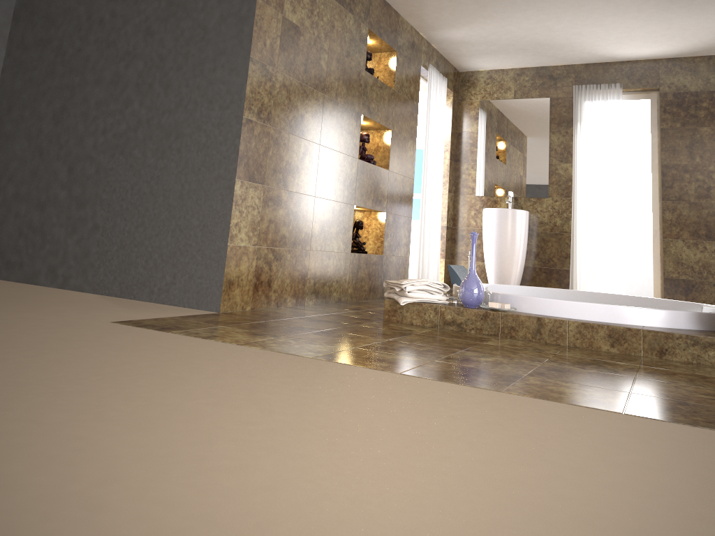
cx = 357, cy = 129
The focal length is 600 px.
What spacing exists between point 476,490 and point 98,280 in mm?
3172

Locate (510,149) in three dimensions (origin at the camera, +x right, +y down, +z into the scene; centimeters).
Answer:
(165, 21, 654)

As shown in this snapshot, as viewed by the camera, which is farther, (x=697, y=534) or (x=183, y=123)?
(x=183, y=123)

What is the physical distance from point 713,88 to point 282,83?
14.4ft

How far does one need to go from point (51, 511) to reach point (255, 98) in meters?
2.78

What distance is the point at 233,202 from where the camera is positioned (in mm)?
3315

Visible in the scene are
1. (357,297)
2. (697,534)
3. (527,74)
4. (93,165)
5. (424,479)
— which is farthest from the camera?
(527,74)

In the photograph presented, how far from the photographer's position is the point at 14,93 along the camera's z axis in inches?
174

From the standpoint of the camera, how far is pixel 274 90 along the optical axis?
3685 mm

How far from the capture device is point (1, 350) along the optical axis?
1.84 m

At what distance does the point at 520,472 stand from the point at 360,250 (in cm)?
366

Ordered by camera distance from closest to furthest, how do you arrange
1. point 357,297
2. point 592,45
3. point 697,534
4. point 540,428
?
point 697,534, point 540,428, point 357,297, point 592,45

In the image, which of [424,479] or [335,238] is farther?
[335,238]

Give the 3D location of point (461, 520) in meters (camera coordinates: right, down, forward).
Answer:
(0.15, 0.58, 0.90)

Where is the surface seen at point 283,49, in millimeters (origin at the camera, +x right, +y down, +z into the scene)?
(-462, -502, 3783)

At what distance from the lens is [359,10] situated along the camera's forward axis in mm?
4729

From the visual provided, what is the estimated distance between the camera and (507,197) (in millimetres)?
6446

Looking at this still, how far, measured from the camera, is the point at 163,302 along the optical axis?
338 centimetres

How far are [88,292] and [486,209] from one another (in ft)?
12.6

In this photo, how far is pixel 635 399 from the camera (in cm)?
185

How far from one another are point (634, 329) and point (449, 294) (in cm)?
103

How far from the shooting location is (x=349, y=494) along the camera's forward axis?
96cm
